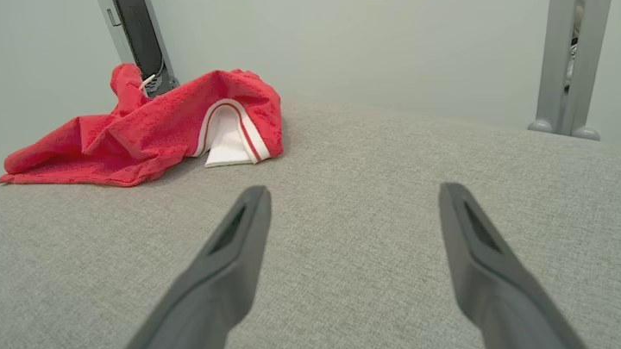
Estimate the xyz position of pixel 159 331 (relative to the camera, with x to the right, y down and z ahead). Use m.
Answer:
(-0.024, 0.025, 0.070)

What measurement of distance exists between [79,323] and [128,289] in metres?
0.034

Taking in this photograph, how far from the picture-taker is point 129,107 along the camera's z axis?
0.501 metres

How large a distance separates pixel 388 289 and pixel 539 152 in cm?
21.4

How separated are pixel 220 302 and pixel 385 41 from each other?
2.565ft

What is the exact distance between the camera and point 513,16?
63.7 centimetres

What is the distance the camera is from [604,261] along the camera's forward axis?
0.242m

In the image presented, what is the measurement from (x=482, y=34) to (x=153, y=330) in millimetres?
729

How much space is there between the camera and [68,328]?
28.6 cm

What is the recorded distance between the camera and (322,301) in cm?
25.5

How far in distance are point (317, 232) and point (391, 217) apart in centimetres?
5.4

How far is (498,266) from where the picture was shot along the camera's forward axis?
3.12 inches

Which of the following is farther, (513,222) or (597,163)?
(597,163)

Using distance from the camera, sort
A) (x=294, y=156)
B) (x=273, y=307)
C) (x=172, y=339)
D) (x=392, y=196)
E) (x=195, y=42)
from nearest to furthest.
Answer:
(x=172, y=339) → (x=273, y=307) → (x=392, y=196) → (x=294, y=156) → (x=195, y=42)

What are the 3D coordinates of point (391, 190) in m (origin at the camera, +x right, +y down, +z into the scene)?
(0.065, 0.013, 0.336)

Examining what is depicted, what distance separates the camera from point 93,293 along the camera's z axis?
30.6 centimetres

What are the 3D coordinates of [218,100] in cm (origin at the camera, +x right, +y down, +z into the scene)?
(-9.0, -7.4, 42.8)

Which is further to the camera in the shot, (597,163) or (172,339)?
(597,163)

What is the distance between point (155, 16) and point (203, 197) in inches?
38.38

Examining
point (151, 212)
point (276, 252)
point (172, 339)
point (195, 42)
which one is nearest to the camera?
point (172, 339)

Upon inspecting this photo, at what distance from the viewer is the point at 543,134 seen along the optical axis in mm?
405

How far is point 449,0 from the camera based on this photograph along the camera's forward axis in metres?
0.684

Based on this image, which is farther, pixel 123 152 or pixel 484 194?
pixel 123 152
